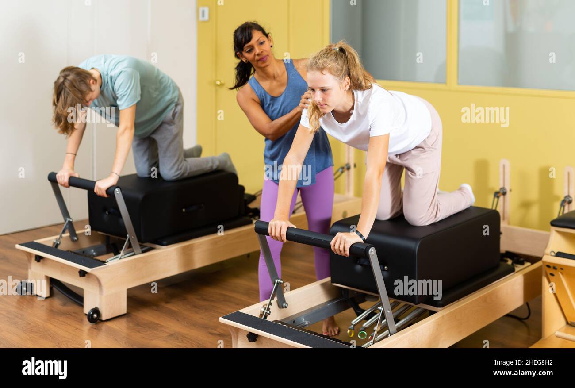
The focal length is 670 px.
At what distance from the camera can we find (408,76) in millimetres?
3961

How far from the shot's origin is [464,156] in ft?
12.4

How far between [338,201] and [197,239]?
1125 mm

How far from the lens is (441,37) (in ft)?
12.4

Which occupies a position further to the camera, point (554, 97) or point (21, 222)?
point (21, 222)

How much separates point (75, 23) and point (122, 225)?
5.91 ft

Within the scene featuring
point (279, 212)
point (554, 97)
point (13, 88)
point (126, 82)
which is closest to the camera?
point (279, 212)

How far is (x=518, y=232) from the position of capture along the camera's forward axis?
3395 mm

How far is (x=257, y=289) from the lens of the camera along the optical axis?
3240 mm

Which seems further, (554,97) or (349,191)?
(349,191)

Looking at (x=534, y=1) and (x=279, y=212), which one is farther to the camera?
(x=534, y=1)

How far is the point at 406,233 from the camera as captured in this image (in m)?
2.30

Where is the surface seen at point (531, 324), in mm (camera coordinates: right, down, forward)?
(1023, 546, 2795)

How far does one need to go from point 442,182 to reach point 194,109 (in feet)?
6.79

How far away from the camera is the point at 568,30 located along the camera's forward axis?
11.0 feet

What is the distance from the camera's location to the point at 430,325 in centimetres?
218

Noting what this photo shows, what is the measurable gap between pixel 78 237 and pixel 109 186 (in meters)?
0.64

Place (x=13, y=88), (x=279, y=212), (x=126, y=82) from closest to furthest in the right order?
(x=279, y=212) < (x=126, y=82) < (x=13, y=88)

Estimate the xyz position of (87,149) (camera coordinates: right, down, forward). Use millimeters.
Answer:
(-1336, -295, 4457)

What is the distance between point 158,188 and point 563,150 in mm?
2046

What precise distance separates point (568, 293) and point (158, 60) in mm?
3301

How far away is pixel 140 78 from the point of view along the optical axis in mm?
3066

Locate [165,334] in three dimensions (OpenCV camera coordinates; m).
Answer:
(-0.49, 0.57, 2.70)
